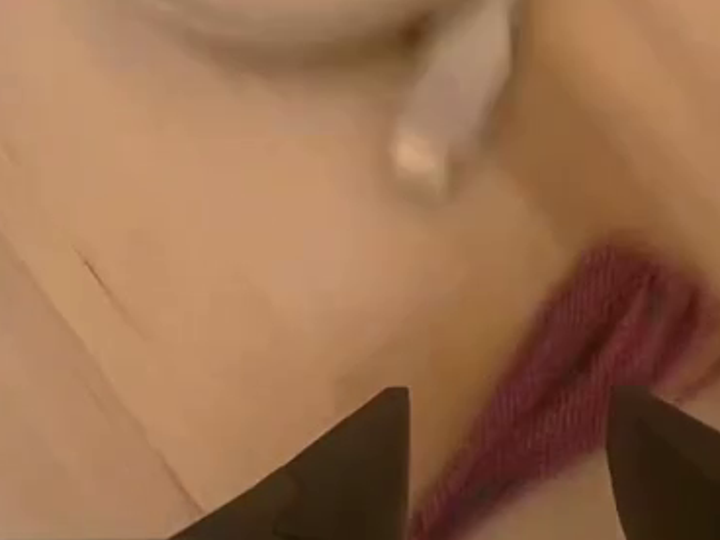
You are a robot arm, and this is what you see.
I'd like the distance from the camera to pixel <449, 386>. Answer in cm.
15.3 cm.
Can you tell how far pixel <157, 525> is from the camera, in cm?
17.1 cm.
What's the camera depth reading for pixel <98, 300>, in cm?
17.3 cm.
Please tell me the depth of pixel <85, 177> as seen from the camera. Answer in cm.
17.3 cm.
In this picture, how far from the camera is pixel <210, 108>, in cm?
16.5 cm.
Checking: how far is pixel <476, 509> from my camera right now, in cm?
15.1 cm.
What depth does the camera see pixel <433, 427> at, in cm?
15.4 cm.
